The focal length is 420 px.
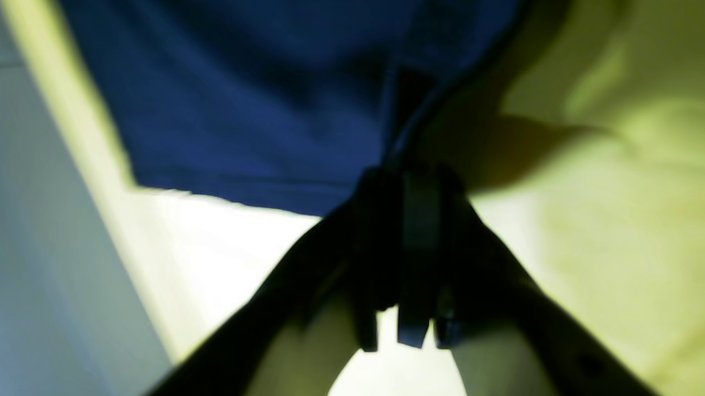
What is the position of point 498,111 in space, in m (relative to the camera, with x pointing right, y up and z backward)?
(0.044, 0.026, -0.123)

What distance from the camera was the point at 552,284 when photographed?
140 mm

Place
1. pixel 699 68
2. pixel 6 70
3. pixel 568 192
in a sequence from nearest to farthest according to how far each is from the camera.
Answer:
1. pixel 699 68
2. pixel 568 192
3. pixel 6 70

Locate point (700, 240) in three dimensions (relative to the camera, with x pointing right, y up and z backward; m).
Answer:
(0.097, -0.012, -0.107)

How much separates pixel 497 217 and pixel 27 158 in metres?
0.631

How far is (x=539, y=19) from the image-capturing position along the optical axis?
105mm

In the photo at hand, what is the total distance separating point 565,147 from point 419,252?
6.4 cm

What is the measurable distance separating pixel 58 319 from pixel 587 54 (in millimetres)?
720

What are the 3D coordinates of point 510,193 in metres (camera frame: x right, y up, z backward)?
(0.052, 0.001, -0.135)

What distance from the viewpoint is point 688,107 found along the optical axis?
0.319ft

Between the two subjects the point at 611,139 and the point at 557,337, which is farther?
the point at 611,139

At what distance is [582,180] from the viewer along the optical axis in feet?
0.407

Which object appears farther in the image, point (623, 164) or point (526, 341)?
point (623, 164)

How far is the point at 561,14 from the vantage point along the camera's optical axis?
4.01 inches

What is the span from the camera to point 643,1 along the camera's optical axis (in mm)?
95

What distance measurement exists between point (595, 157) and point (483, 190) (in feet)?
0.117

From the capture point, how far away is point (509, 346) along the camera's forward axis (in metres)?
0.068

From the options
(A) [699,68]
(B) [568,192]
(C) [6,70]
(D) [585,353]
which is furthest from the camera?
(C) [6,70]

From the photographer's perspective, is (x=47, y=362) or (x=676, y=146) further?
(x=47, y=362)

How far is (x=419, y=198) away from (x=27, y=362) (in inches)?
28.26

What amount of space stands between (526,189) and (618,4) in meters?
0.057

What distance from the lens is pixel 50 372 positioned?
2.053 ft

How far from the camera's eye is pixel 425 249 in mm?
89
